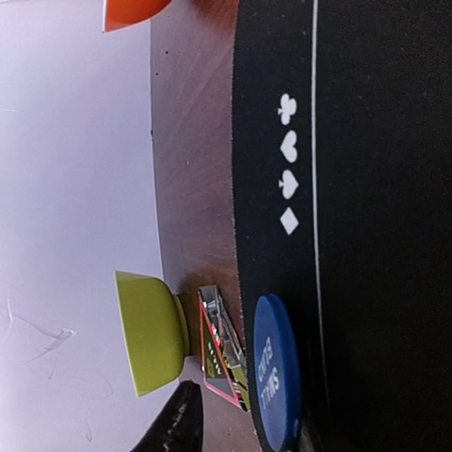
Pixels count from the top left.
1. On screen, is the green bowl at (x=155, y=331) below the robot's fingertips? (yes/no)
No
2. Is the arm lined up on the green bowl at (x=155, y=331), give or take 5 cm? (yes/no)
No
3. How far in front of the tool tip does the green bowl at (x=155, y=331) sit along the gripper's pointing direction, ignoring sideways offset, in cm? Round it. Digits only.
11
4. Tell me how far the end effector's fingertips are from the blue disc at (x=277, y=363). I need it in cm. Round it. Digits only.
3
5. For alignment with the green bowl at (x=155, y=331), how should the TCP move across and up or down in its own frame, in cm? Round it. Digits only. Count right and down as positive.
(-6, 8)
